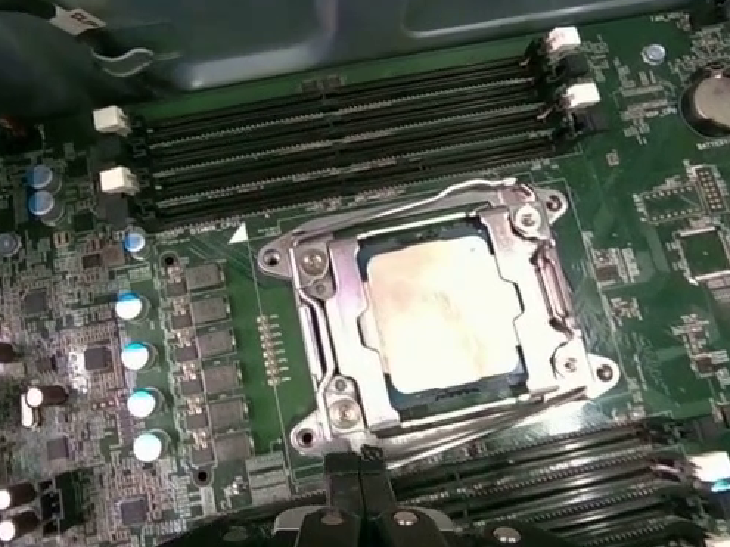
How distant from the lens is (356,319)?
177mm

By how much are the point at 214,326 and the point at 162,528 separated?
0.196ft

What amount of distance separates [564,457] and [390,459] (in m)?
0.052

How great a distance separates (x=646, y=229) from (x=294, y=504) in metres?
0.142

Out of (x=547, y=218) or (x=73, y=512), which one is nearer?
(x=73, y=512)

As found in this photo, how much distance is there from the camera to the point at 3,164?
182 millimetres

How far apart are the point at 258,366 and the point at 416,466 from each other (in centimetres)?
5.5

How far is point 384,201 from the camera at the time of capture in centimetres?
19.1

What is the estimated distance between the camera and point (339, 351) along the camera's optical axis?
0.176 meters

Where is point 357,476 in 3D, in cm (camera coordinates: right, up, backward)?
(-0.2, -4.8, -13.9)

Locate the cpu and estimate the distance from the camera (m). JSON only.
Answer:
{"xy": [443, 314], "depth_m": 0.179}

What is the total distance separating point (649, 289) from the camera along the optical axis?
19.5 cm

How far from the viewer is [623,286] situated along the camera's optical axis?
194 mm

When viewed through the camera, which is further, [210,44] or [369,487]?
[210,44]

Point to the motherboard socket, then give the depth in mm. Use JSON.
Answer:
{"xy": [310, 277], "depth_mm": 179}

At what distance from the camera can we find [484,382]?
0.178 meters

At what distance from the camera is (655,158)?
0.670ft

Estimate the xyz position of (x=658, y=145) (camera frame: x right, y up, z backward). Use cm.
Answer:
(10.0, 4.4, -20.5)

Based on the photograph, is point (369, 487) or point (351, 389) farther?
point (351, 389)
